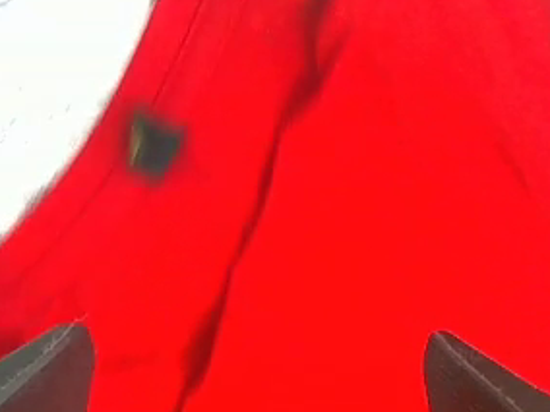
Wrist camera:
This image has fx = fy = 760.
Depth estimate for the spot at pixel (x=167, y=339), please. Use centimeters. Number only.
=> 23.3
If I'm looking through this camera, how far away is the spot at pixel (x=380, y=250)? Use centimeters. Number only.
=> 23.3
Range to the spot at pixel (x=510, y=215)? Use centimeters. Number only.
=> 24.8
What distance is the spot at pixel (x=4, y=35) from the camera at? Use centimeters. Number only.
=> 19.9
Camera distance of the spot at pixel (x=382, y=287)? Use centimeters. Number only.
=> 23.6
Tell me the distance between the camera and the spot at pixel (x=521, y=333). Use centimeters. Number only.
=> 26.1
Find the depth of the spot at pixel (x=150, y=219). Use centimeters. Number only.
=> 22.1
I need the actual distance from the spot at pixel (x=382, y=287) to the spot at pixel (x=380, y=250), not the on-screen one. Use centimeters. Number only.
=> 1.2
